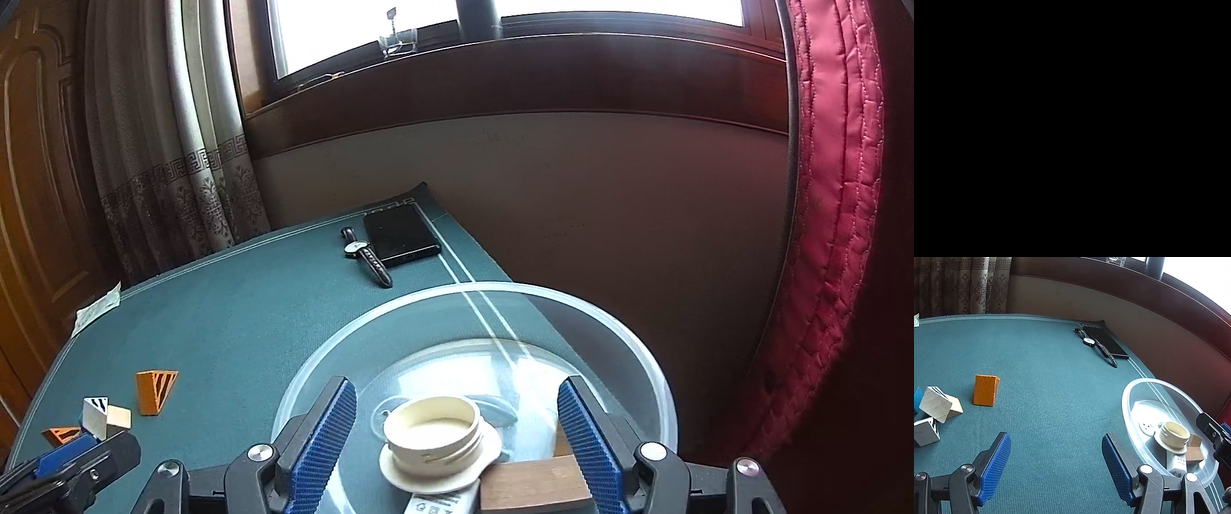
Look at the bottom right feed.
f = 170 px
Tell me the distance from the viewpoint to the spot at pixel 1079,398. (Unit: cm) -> 26.3 centimetres
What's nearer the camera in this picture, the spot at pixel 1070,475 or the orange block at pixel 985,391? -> the spot at pixel 1070,475
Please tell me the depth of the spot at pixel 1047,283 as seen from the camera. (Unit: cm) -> 57.1 centimetres
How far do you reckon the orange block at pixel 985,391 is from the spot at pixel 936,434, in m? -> 0.089 metres
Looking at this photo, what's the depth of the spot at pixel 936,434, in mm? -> 137 millimetres
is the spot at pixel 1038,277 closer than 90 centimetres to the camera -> yes
